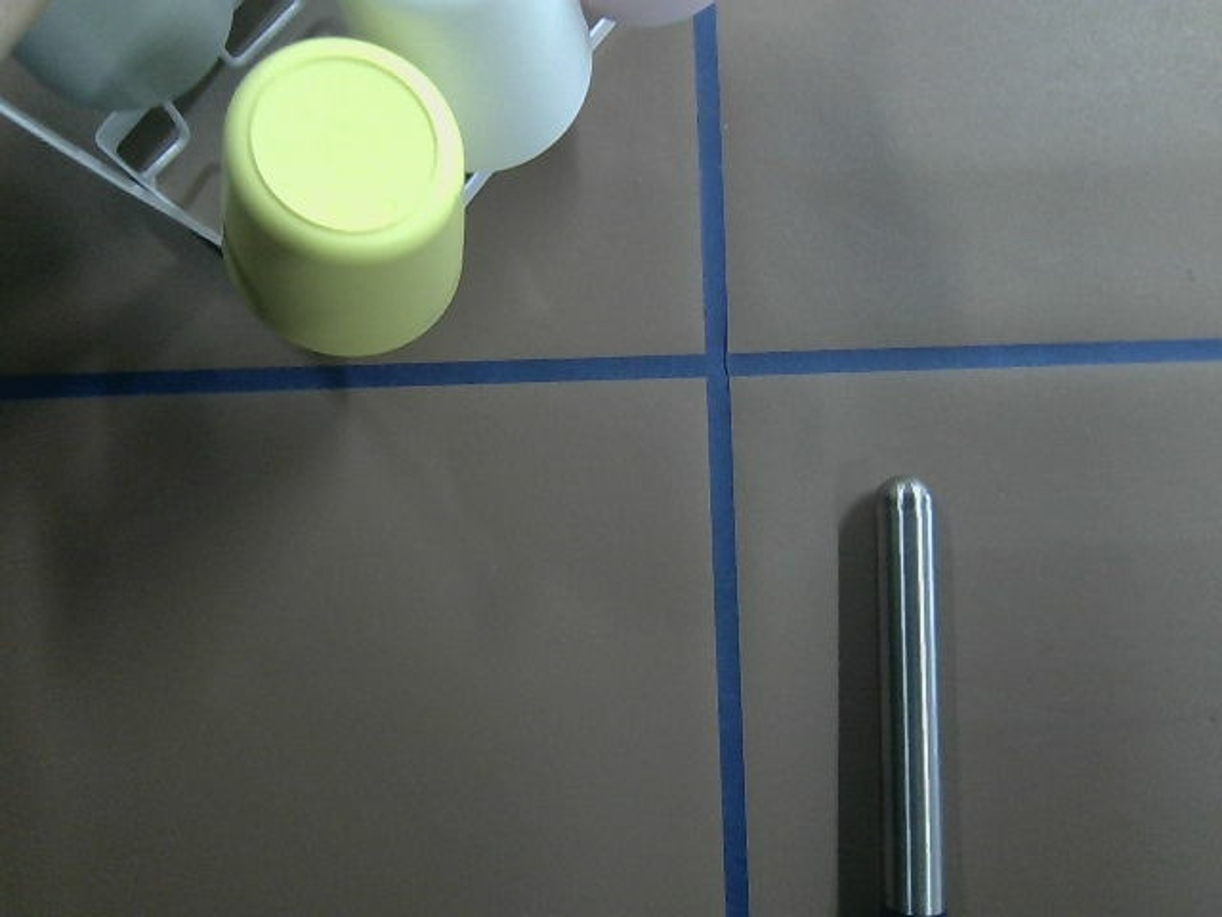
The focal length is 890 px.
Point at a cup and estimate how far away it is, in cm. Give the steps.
Location: (340, 148)
Edge pixels: (226, 197), (461, 197)
Size in pixels = 461 - 226 = 235 px
Actual size ≈ 5.6 cm
Depth = focal length * actual size / size in pixels = 890 * 5.6 / 235 = 21.2 cm
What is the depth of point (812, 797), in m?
0.37
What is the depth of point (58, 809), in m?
0.36
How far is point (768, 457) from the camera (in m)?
0.37
